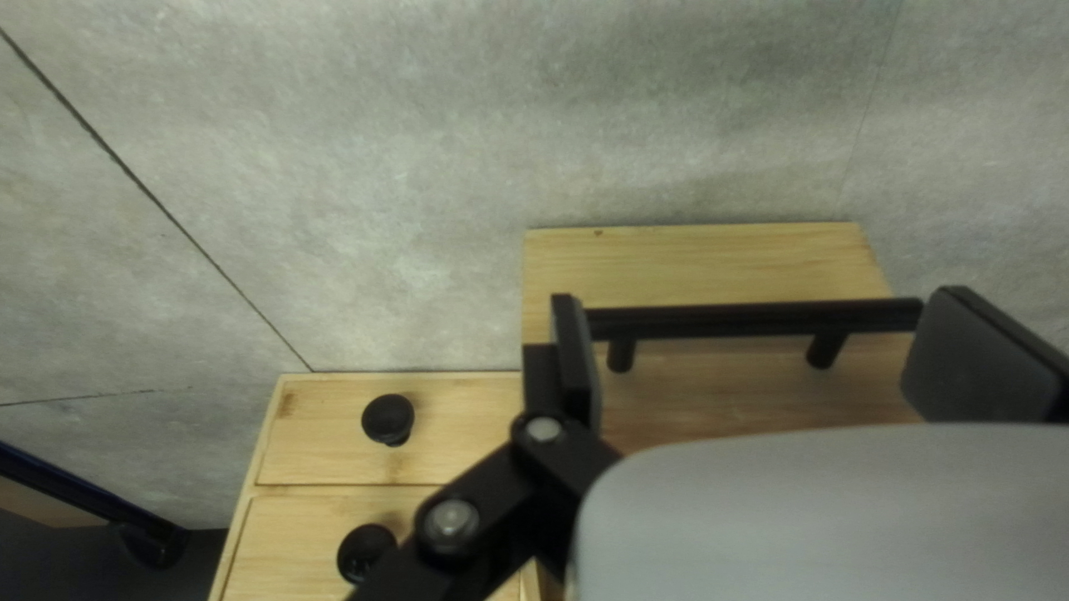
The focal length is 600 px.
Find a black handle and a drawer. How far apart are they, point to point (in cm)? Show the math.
Black handle: at (387, 418), depth ≈ 36.1 cm
Drawer: at (320, 451), depth ≈ 37.4 cm
Offset across the image ≈ 5.0 cm
Depth offset = 37.4 - 36.1 = 1.3 cm
Distance = √(offset across the image² + depth offset²) = √(5.0² + 1.3²) = 5.2 cm
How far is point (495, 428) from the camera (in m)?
0.38
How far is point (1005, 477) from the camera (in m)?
0.07
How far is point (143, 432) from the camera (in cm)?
52.0
